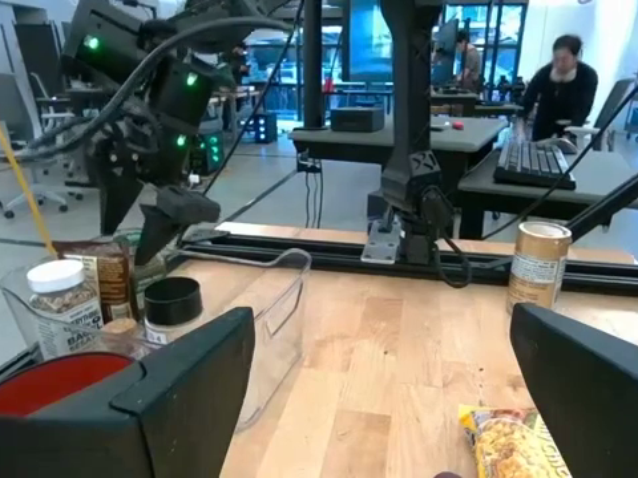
Estimate depth: pixel (198, 32). No need to be exact.
Answer:
15 in.
Estimate depth: pixel (238, 300). No need to be exact.
Answer:
22 in.
Estimate depth: pixel (283, 271). No need to be exact.
Answer:
26 in.
Estimate depth: pixel (83, 353). No need to be exact.
Answer:
14 in.
Estimate depth: pixel (4, 93). No need to be exact.
Answer:
134 in.
Estimate depth: pixel (297, 142). No need to be exact.
Answer:
42 in.
Estimate depth: pixel (399, 201). No need to be exact.
Answer:
23 in.
